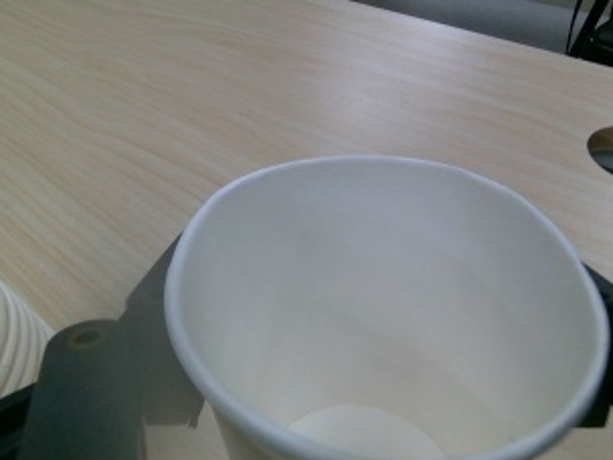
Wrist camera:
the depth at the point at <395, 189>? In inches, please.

3.7

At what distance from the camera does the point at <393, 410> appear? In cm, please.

13.0

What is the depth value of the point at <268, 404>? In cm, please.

11.3

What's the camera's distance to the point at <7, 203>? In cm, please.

23.8

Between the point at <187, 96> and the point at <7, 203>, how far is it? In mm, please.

124

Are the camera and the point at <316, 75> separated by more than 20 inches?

No.

